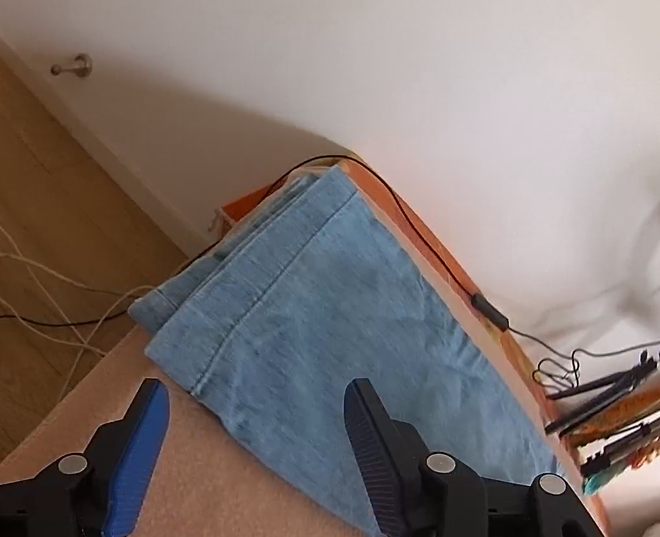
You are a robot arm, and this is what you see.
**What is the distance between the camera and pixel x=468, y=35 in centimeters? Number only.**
37.9

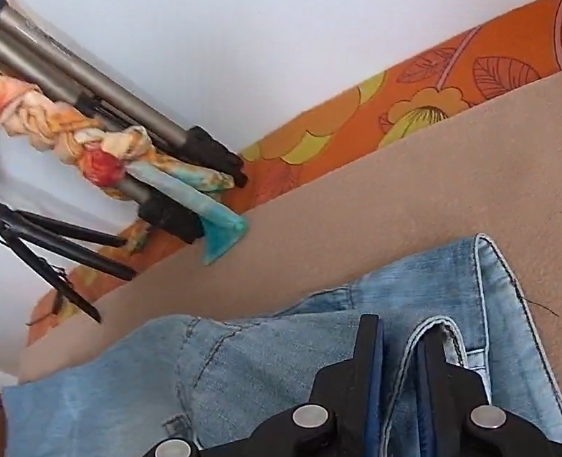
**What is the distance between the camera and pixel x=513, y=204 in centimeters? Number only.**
20.6

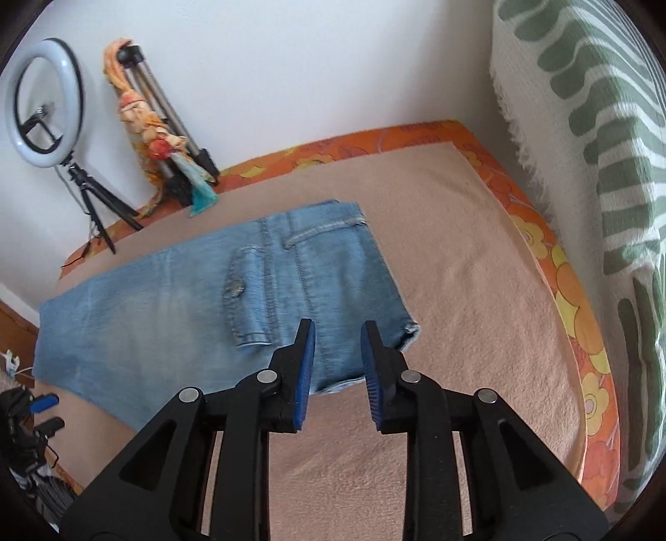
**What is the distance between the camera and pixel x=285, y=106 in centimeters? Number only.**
34.9

